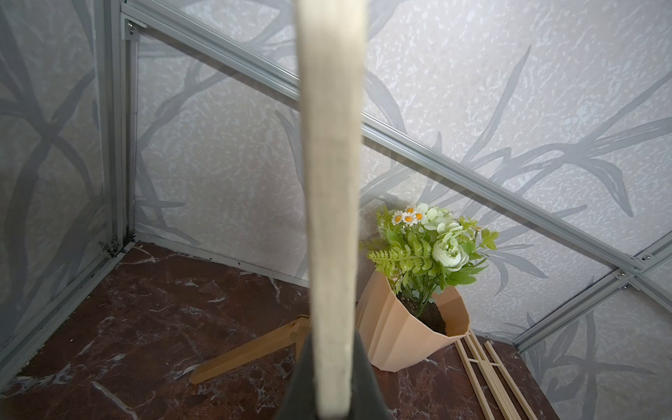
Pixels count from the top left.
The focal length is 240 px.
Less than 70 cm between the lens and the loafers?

can't see any loafers

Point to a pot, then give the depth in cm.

(399, 338), 42.7 cm

